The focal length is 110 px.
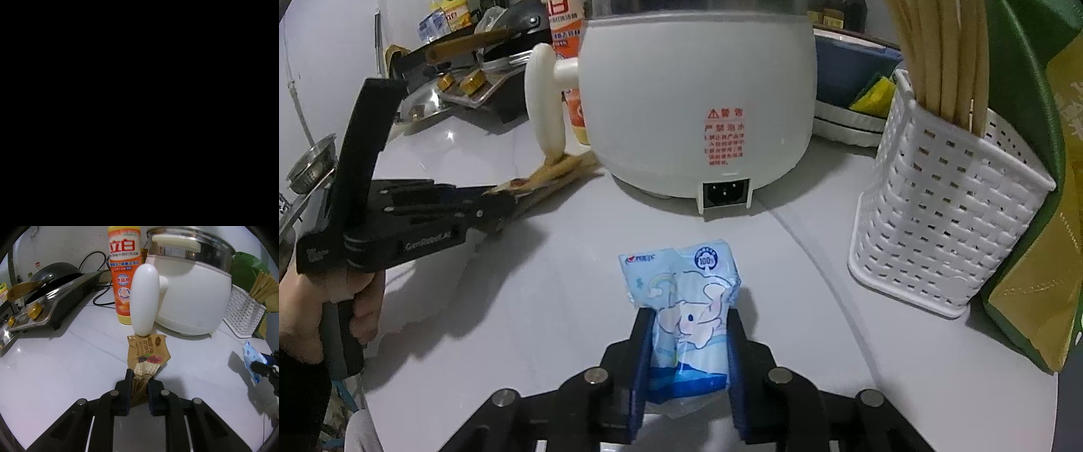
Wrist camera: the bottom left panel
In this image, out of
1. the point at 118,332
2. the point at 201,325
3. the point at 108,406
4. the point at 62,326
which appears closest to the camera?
the point at 108,406

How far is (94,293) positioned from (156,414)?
0.435 m

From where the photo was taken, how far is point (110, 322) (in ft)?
0.744

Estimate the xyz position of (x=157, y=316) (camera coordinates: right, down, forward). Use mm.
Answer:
(33, -46, 171)

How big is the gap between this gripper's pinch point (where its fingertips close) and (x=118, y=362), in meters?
0.040

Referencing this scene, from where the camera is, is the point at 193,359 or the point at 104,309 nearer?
the point at 193,359

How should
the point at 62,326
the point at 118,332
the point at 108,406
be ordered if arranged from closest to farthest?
the point at 108,406 < the point at 118,332 < the point at 62,326

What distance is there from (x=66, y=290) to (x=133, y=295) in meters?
0.212

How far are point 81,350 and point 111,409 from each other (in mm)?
144

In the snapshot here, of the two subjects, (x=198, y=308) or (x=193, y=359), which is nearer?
(x=198, y=308)

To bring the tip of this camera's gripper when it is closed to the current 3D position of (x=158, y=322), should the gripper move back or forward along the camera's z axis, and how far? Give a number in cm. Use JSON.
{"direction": "forward", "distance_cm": 5.2}

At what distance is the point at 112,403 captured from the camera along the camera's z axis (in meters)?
0.069

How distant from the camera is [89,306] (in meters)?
0.289

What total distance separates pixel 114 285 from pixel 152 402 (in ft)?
0.581

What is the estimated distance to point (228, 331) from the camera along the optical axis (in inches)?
8.03

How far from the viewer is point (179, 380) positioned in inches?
5.31

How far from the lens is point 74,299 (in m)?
0.260

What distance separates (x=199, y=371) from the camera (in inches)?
5.56

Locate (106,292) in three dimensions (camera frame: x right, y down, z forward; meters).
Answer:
(-0.118, -0.198, 0.359)

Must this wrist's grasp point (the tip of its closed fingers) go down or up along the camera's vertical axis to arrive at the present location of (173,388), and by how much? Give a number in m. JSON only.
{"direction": "down", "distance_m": 0.023}

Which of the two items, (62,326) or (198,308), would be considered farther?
(62,326)

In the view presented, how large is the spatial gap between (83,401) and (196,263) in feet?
0.603

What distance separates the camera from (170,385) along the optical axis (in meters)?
0.131

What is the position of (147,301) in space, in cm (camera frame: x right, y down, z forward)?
(1.1, -4.9, 11.6)

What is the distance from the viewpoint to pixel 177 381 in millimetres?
134

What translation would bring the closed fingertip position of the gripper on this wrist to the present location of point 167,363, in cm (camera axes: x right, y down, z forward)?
(4.5, -0.7, 2.4)

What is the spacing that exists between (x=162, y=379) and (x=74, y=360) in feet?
0.474
